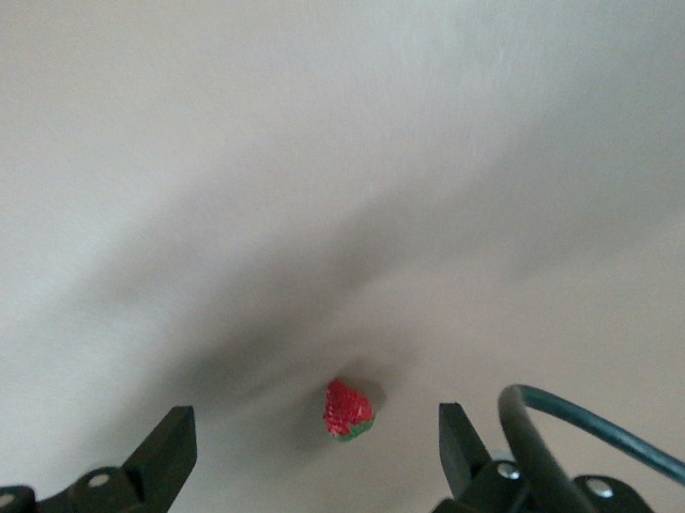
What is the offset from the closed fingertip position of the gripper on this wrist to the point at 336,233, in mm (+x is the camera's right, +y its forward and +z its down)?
(6, 87, -75)

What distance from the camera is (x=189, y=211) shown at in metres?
0.25

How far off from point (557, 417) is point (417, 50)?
0.25 meters

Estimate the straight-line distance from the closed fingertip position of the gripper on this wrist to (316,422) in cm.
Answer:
13.5

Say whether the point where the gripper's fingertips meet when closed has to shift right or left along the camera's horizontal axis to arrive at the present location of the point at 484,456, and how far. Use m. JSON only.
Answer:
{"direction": "right", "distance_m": 0.049}

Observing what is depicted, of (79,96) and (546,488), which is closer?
(546,488)

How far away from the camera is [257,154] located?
0.787 feet

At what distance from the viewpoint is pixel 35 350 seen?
275 mm

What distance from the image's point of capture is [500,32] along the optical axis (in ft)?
0.72

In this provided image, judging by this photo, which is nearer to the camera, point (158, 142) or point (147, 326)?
point (158, 142)

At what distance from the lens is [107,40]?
226 millimetres

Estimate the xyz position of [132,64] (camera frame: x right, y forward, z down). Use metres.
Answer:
(-0.119, 0.229, -0.108)

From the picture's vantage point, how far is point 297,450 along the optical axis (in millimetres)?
293

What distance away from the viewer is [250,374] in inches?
10.92

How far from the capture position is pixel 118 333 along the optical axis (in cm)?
27.1

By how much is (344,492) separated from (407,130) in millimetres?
256

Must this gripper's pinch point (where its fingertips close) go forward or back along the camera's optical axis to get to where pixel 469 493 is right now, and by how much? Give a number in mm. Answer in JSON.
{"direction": "back", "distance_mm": 68}

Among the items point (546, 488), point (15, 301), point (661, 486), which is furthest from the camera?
point (661, 486)

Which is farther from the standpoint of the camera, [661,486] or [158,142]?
[661,486]

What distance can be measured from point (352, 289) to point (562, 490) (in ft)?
0.58

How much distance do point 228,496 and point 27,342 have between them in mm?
178

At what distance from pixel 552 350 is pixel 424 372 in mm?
84

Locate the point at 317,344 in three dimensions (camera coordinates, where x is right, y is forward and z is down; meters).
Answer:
(-0.018, 0.270, 0.056)

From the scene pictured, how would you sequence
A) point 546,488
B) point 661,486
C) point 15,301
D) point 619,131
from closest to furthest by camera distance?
1. point 546,488
2. point 619,131
3. point 15,301
4. point 661,486

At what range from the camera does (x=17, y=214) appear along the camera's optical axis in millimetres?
251

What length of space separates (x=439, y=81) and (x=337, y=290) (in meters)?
0.13

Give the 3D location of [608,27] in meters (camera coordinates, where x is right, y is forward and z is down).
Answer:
(0.140, 0.218, -0.123)
